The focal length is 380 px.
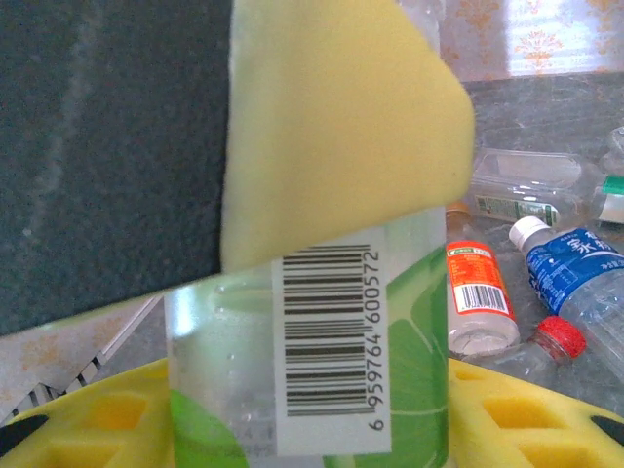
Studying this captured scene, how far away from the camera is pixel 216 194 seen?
3.5cm

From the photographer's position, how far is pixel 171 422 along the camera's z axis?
70 millimetres

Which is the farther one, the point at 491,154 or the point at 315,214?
the point at 491,154

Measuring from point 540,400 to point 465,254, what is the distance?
264mm

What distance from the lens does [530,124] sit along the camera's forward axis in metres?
0.47

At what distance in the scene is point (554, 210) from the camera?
0.34 meters

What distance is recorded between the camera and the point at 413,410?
60 millimetres

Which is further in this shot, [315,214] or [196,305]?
[196,305]

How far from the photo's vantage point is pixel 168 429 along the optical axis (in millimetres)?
69

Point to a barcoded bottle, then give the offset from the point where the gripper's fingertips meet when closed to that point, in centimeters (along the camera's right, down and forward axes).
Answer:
(414, 322), offset (1.5, -2.1, -3.3)

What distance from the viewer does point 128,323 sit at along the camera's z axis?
612mm

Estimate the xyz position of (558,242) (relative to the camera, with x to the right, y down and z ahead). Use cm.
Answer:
(18.7, 0.9, 29.2)

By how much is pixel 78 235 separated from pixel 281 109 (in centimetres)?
2.2

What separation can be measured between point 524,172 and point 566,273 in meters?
0.12

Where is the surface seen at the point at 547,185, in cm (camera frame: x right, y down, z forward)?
(20.8, -4.1, 34.0)

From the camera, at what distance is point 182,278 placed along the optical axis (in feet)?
0.12

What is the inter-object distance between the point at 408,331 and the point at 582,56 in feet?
1.88

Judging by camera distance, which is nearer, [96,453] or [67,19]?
[67,19]
